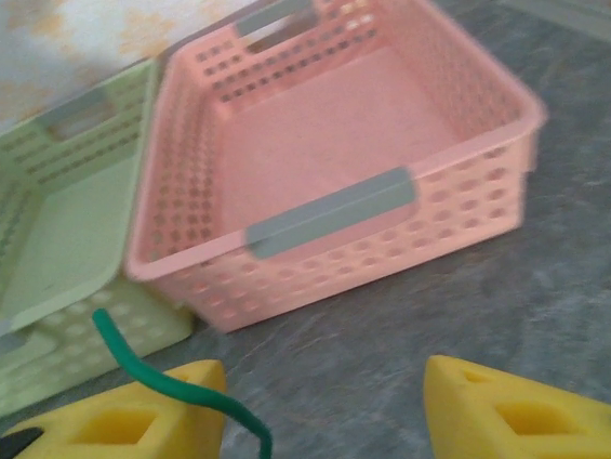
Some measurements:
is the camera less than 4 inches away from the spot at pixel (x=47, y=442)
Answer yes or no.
yes
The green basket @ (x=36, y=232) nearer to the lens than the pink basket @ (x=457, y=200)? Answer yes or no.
no
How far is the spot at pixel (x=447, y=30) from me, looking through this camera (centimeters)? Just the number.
25.0
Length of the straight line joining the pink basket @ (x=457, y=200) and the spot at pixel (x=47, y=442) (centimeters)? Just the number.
18.9
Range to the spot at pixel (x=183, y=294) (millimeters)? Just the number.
228
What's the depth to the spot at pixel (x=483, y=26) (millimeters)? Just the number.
390
